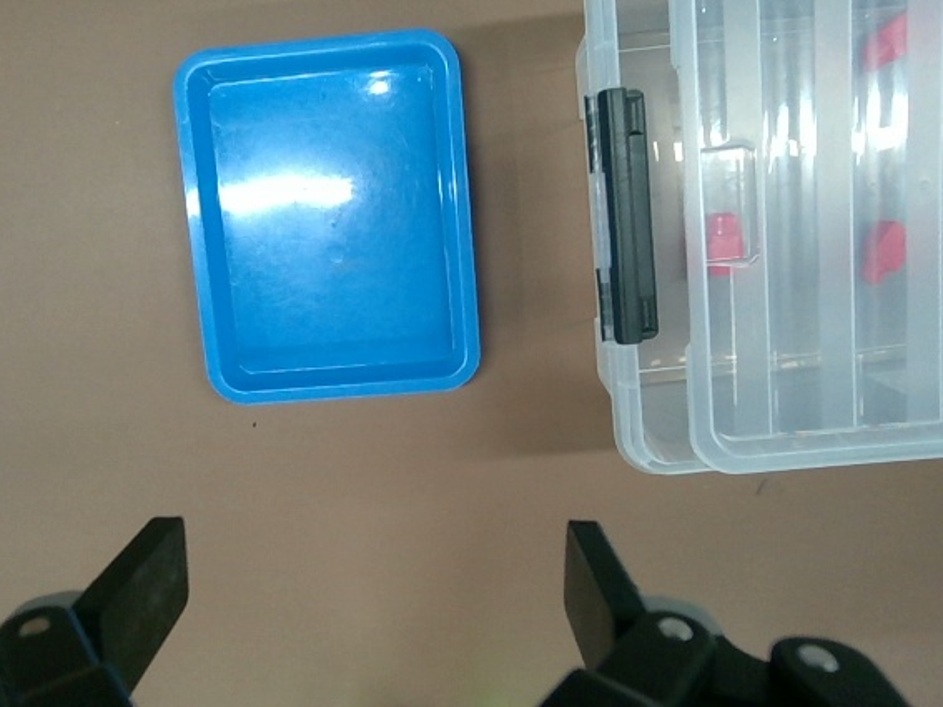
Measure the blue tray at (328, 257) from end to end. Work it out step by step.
Physical span ≈ 32.9 cm
Edges: (314, 41), (343, 396)
Span in the image = √((343 - 314)² + (396 - 41)²) = 356 px
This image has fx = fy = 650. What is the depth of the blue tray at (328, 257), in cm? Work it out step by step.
Distance = focal length × physical span / span in the image = 650 × 32.9 / 356 = 60.1 cm
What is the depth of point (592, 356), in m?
0.639
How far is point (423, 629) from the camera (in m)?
0.681
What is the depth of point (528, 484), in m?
0.658
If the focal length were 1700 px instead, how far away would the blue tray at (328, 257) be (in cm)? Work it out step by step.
Distance = focal length × physical span / span in the image = 1700 × 32.9 / 356 = 157.1 cm
